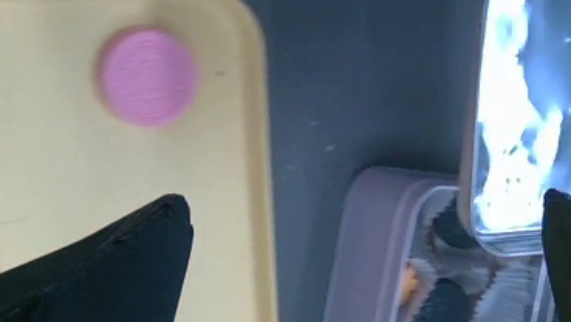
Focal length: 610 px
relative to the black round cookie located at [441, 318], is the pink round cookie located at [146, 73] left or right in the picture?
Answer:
left
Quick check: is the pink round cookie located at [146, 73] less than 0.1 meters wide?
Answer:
Yes.
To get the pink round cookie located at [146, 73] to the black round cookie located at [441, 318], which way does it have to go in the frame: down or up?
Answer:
down
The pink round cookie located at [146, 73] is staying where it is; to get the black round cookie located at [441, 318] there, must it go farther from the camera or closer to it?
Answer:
closer
